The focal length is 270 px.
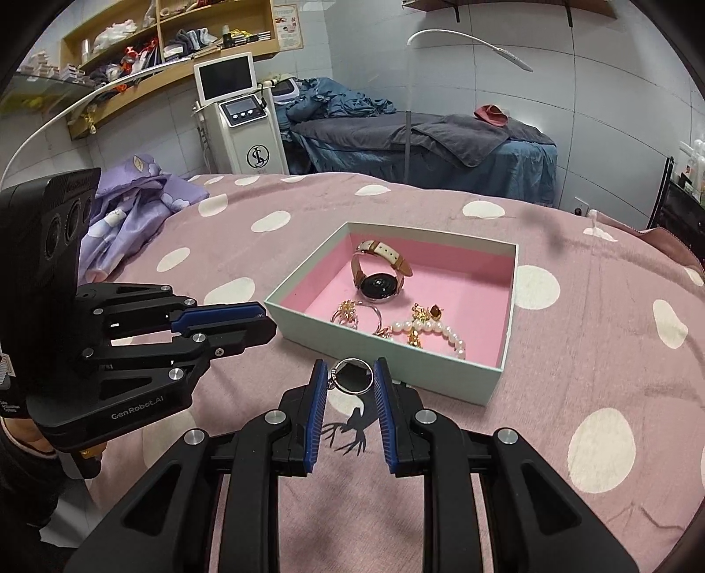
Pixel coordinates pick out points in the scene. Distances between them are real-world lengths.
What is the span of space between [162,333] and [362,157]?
109.7 centimetres

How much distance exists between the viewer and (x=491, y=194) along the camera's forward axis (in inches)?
29.45

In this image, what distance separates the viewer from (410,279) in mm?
289

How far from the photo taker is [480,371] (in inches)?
5.71

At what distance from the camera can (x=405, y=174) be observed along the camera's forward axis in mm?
771

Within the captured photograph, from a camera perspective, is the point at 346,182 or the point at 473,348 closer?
the point at 473,348

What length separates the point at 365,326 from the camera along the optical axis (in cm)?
25.3

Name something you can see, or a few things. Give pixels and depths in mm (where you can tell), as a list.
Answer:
- watch (377, 284): 278 mm
- treatment bed (418, 145): 759 mm
- pale green box (308, 325): 214 mm
- thin silver ring (353, 375)
- white machine (246, 128): 1147 mm
- pearl bracelet (433, 329)

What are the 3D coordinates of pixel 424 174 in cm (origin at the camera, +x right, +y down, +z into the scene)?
(24.4, -41.3, 82.3)

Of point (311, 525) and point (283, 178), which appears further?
point (283, 178)

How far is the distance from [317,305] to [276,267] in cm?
9.1

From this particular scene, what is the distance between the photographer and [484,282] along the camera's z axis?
10.26 inches

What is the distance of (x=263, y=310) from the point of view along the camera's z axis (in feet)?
0.54

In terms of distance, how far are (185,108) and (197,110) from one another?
439mm

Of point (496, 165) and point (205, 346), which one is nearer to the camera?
point (205, 346)

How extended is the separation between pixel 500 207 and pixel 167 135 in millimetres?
1949

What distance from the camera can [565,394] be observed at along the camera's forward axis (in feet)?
0.49

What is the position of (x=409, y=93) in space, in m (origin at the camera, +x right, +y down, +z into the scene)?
(0.374, -1.341, 1.388)
